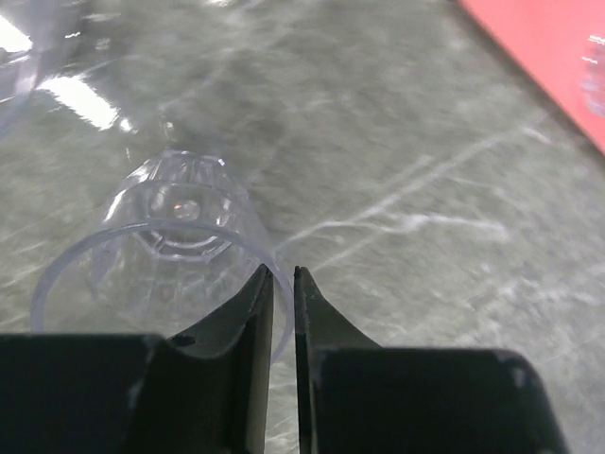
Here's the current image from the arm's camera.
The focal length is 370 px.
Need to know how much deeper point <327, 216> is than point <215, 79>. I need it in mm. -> Close to 55mm.
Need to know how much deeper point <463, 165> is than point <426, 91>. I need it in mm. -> Close to 33mm.
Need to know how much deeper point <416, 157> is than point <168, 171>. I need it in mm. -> Close to 40mm.
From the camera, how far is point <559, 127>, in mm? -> I'd estimate 250mm.
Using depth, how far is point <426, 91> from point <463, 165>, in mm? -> Around 61mm, point to point.
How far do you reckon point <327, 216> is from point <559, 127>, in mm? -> Somewhere around 173mm.
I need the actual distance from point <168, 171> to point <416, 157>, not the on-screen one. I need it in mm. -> Around 146mm.
